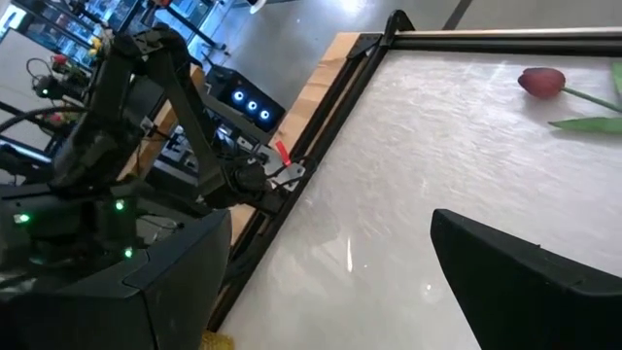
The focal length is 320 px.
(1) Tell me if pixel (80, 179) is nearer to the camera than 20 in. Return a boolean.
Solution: true
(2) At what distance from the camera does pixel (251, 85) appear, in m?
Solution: Somewhere near 2.104 m.
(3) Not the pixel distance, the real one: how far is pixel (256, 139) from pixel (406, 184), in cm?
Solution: I'd say 130.6 cm.
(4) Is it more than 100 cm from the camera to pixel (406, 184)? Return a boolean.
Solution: false
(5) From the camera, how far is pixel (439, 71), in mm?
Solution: It's roughly 506 mm from the lens.
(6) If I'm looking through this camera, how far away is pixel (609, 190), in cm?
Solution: Pixel (609, 190) sits about 30.4 cm away.
